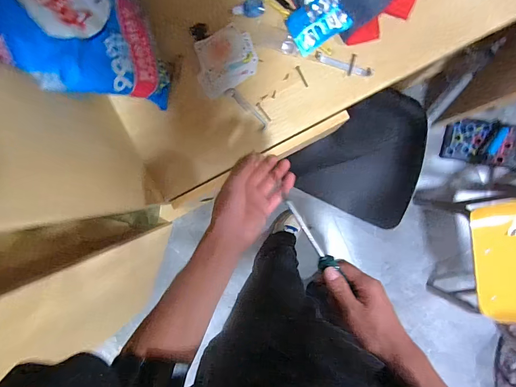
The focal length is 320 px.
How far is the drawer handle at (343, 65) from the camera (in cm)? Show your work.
Endpoints: (314, 55), (371, 75)
Real size ≈ 10.9 cm
Apparent size = √((371 - 314)² + (75 - 55)²) = 60 px
Depth = focal length × real size / apparent size = 320 × 10.9 / 60 = 58.1 cm
